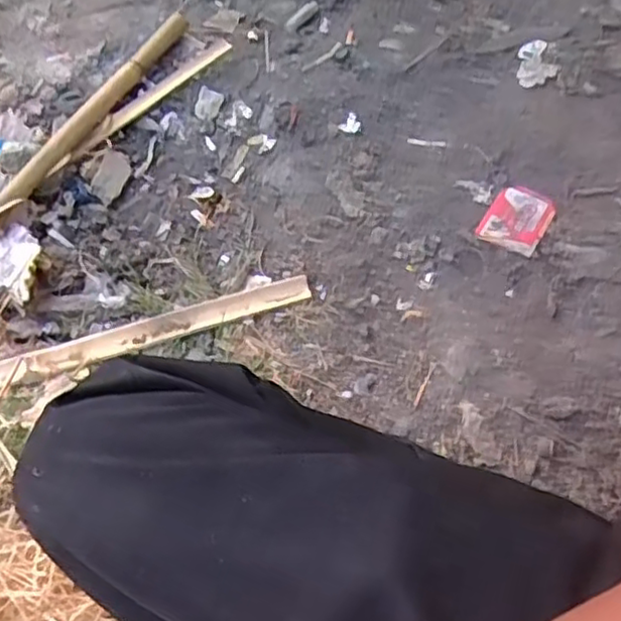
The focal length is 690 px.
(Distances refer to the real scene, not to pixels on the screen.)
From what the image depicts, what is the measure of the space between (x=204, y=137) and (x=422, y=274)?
40.4 cm

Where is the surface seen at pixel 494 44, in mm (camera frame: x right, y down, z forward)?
(294, -424, 1112)

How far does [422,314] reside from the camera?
32.63 inches

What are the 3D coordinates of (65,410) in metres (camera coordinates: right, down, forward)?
(-0.147, 0.060, 0.419)

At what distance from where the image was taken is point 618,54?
3.424 ft

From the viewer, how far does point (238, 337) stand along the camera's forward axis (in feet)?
2.694

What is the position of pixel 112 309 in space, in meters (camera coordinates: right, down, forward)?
(-0.243, 0.000, 0.861)

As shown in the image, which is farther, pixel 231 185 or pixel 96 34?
pixel 96 34

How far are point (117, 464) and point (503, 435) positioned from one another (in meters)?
0.483

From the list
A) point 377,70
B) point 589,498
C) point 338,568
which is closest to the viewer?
point 338,568

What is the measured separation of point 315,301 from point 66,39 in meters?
0.700

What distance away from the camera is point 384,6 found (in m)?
1.210

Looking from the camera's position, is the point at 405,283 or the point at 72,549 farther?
the point at 405,283

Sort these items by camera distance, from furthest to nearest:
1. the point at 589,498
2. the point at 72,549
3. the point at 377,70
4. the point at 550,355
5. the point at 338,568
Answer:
the point at 377,70, the point at 550,355, the point at 589,498, the point at 72,549, the point at 338,568

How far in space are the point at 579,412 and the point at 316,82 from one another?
633mm

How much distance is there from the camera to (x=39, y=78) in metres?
1.129

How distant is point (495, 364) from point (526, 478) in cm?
13.3

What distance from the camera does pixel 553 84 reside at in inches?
40.67

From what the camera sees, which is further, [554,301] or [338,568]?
[554,301]

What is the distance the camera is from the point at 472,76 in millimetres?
1081

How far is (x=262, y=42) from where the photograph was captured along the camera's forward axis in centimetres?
114.5

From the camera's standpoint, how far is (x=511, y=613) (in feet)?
1.036

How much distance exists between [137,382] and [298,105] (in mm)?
701
